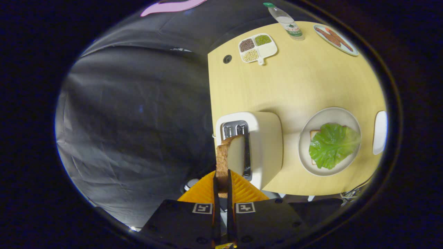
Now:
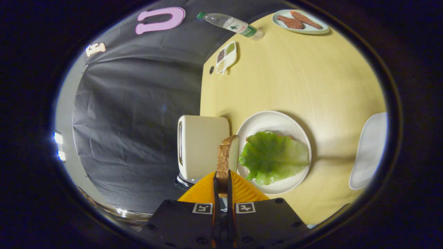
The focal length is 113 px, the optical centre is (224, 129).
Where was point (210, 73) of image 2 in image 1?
[225, 62]
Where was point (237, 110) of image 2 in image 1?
[288, 105]
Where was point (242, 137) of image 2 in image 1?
[305, 133]
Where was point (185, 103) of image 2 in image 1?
[182, 97]
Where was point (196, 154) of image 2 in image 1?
[271, 162]
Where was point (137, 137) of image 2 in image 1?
[127, 148]
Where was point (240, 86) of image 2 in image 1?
[287, 80]
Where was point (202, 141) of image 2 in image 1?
[273, 145]
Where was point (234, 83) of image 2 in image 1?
[277, 76]
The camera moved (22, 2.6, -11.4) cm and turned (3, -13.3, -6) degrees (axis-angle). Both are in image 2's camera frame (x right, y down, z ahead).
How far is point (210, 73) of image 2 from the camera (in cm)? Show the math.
Match in image 1: (225, 62)
Lens distortion: too large to triangulate
Depth by eye ~ 55.6 cm
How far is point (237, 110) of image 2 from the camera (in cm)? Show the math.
Match in image 1: (288, 105)
Lens distortion: too large to triangulate
Depth by eye ~ 36.2 cm
